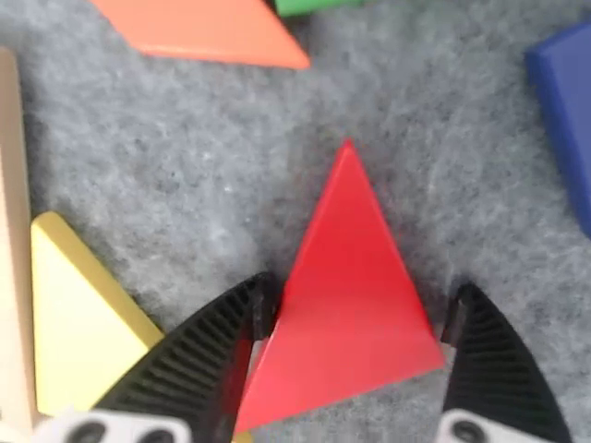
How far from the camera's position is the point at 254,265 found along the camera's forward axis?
0.12 m

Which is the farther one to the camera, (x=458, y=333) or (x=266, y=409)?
(x=266, y=409)

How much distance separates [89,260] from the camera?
112mm

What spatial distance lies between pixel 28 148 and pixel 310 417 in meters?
0.12

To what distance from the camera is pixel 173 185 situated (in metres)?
0.11

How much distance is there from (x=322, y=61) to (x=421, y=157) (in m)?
0.03

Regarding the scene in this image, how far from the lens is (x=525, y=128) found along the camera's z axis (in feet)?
0.32

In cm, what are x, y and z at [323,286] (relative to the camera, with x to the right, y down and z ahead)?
(0.5, 1.7, 10.9)

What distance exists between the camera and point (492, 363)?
8.9 centimetres

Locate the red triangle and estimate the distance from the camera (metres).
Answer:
(355,278), 0.107 metres

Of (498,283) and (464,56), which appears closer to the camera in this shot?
(464,56)

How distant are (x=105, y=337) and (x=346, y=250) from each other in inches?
2.82

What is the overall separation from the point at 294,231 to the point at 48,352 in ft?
0.27

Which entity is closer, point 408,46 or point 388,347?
point 408,46

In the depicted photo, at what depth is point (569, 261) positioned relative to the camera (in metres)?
0.11

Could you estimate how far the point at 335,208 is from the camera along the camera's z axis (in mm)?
100

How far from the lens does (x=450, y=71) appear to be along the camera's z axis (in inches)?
3.67

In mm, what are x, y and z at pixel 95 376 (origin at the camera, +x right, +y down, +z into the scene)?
(-62, 46, 124)

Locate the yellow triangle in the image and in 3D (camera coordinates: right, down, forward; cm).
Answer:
[78,315], at (-6.2, 2.6, 11.5)
